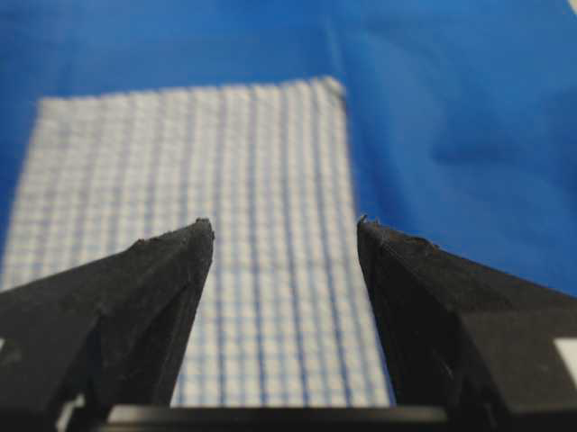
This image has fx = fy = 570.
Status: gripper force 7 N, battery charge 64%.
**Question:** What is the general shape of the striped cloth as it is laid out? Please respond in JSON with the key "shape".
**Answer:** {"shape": "rectangular"}

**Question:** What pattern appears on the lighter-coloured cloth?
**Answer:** The lighter-coloured cloth has a pattern of vertical stripes in pale and blue-grey tones.

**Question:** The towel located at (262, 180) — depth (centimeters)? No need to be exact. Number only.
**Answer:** 43

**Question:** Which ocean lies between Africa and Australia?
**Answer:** The Indian Ocean lies between Africa and Australia.

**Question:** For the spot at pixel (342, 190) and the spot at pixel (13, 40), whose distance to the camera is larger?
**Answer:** spot at pixel (13, 40)

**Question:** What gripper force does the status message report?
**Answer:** The reported gripper force is 7 N.

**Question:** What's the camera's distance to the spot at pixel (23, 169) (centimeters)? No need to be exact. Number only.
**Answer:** 43

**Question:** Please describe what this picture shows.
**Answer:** The picture shows two dark gripper fingers in front of a pale striped cloth that lies on a larger, wrinkled blue fabric.

